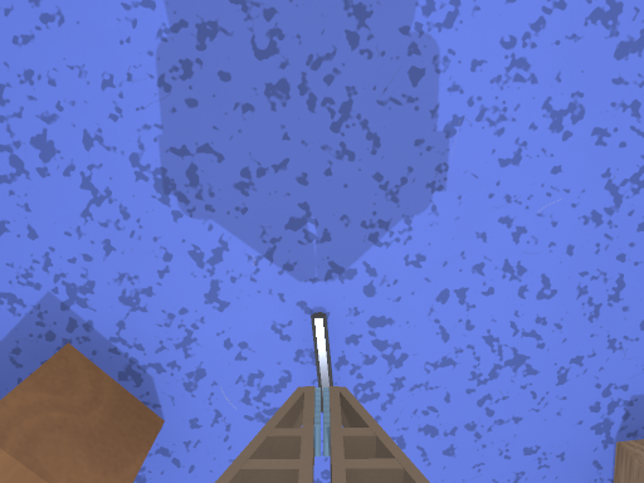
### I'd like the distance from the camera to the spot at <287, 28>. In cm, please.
13.1

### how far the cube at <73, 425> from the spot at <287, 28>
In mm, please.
139

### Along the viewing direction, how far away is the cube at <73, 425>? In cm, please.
13.2

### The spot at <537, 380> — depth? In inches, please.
6.4

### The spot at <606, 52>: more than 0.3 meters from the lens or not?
Nope

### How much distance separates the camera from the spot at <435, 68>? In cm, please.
13.4

